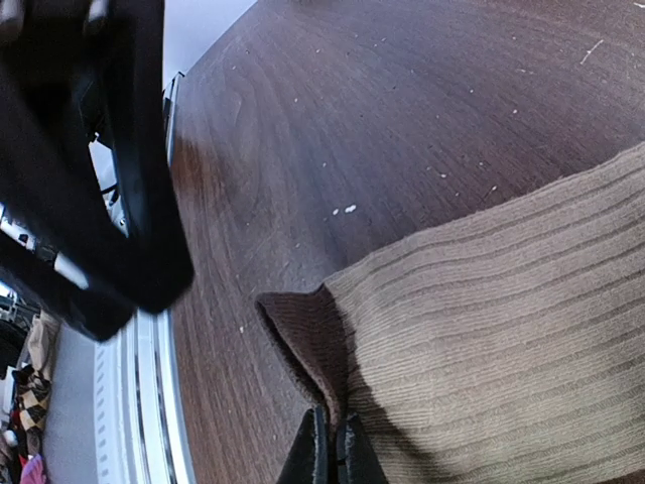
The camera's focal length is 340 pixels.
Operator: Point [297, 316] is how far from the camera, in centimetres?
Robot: Point [297, 316] sits about 10.4 cm away.
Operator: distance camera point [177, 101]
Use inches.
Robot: I'd say 16.4 in.
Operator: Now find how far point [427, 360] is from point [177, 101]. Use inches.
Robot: Somewhere around 18.3 in.
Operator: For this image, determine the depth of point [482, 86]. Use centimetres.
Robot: 10.9 cm from the camera.
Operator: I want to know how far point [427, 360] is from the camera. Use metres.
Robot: About 0.083 m.
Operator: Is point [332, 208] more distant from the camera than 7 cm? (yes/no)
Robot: yes
